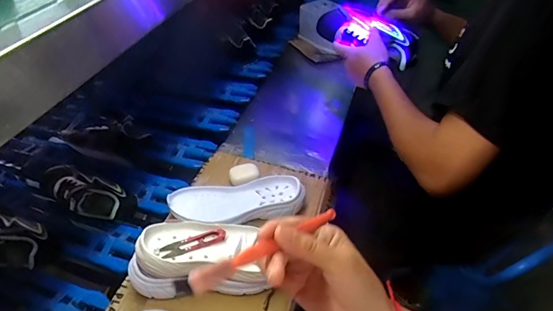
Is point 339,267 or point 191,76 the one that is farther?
point 191,76

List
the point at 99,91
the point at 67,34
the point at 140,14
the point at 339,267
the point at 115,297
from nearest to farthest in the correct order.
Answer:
the point at 339,267 → the point at 115,297 → the point at 67,34 → the point at 140,14 → the point at 99,91

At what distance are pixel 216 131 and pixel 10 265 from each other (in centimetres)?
53.3

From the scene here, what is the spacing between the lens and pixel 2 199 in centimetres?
72.6

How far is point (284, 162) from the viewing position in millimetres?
814

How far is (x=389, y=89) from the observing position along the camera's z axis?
72.1cm

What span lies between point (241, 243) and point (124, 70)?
2.945ft

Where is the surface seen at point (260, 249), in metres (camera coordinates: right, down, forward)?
(-0.012, 0.066, 0.268)

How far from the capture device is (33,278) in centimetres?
59.9

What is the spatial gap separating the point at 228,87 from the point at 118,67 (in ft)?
1.32

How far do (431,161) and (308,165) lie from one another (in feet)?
0.80

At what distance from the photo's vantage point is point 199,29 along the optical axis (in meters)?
1.21

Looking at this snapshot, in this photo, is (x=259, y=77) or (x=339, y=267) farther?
(x=259, y=77)

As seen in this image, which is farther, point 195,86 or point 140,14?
point 195,86

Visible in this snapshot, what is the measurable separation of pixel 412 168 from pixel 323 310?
43.4 centimetres

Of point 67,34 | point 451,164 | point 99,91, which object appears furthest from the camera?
point 99,91

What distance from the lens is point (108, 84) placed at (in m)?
1.25

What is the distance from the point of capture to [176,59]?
124.5cm

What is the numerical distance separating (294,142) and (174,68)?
602 mm

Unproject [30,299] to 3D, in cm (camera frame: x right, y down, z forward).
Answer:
(-39.6, 23.2, 57.6)

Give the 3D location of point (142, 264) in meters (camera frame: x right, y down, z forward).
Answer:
(-0.187, 0.151, 0.513)

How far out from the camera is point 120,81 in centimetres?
124.7

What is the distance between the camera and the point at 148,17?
40.43 inches
